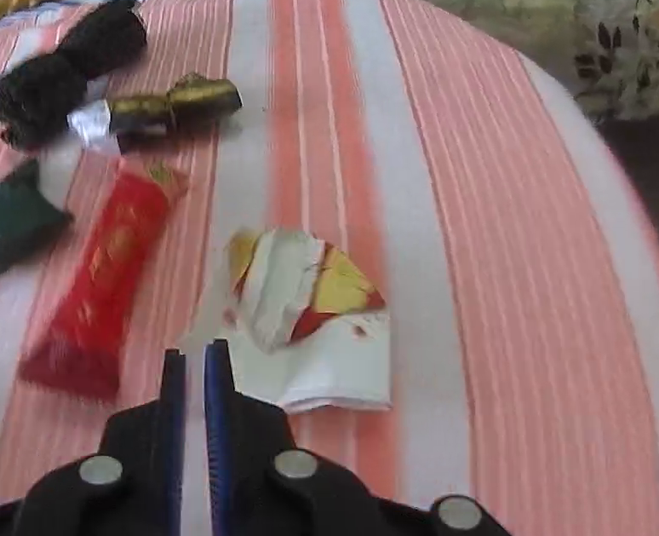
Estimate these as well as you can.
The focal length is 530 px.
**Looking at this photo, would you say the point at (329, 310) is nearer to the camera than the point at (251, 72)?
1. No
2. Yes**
2.

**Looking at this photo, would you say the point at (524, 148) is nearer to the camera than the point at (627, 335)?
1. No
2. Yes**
1.

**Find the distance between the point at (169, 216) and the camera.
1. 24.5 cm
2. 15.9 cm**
1.

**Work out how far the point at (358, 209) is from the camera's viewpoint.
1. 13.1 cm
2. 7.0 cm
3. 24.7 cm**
3.

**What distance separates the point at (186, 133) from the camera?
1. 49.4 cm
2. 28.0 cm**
2.

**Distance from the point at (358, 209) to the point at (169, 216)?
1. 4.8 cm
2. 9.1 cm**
2.

